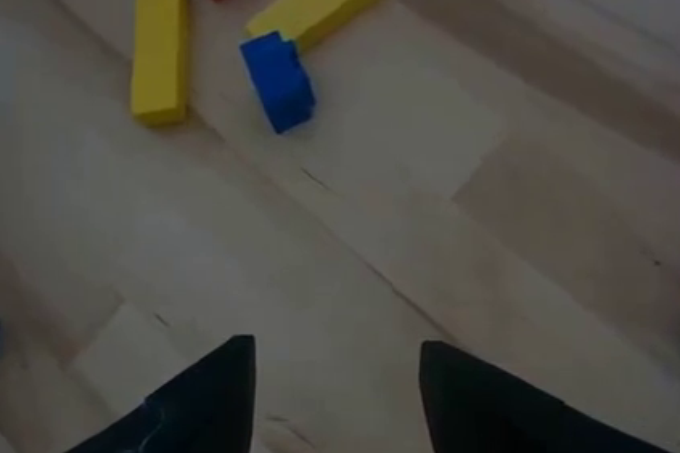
1. How far left or right of the fingertips is the yellow bar near (163, 4)? Measure in inches. Use signs: + is left.
+3.1
2. Still short of the yellow bar near (163, 4) after the jaws advance 10 inches straight ahead?
Nope
3. Which vertical way does the arm shift, in its camera's picture, to aim straight at the yellow bar near (163, 4)?
up
